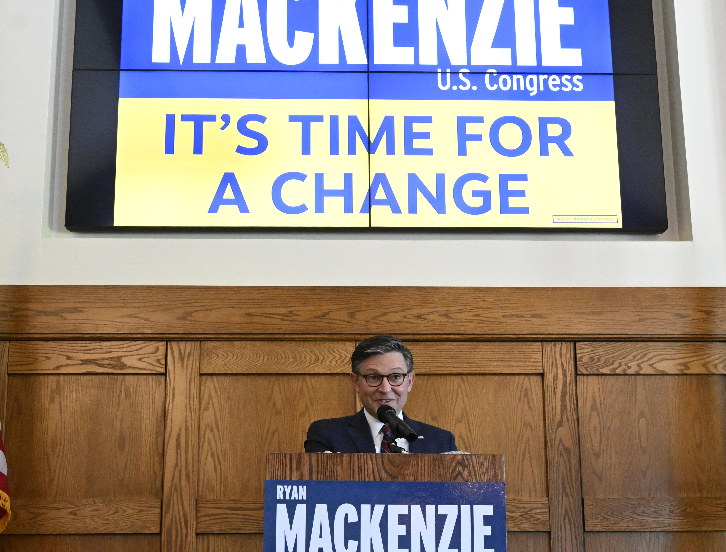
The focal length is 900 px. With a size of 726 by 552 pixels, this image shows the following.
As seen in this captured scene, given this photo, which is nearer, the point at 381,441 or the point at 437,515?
the point at 437,515

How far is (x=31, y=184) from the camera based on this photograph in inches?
151

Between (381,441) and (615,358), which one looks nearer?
(381,441)

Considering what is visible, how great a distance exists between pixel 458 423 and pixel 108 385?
4.71ft

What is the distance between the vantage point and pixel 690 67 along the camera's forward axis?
405 centimetres

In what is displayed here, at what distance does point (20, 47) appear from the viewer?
398 cm

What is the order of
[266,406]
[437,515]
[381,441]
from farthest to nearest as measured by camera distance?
[266,406] > [381,441] > [437,515]

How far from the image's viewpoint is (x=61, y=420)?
3619 mm

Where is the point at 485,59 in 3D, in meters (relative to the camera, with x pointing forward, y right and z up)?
(4.10, 0.56, 0.99)

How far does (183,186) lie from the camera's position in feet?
12.9

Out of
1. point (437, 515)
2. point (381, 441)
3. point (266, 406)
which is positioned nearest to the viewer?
point (437, 515)

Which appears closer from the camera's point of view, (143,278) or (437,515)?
(437,515)

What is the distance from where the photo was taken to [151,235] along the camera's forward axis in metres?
3.90

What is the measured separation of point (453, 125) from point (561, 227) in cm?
67

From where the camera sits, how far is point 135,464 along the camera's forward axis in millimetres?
3583

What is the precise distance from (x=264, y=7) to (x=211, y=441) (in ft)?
6.49

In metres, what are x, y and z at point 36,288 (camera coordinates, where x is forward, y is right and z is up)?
(3.70, -1.34, -0.05)

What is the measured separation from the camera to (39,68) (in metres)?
3.95

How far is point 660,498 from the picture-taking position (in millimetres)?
3555

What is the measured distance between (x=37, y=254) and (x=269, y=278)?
970mm

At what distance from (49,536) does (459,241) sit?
205cm

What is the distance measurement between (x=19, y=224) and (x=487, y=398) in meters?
2.08

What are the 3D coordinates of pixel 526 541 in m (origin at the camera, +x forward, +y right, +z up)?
(3.53, 0.65, -1.05)
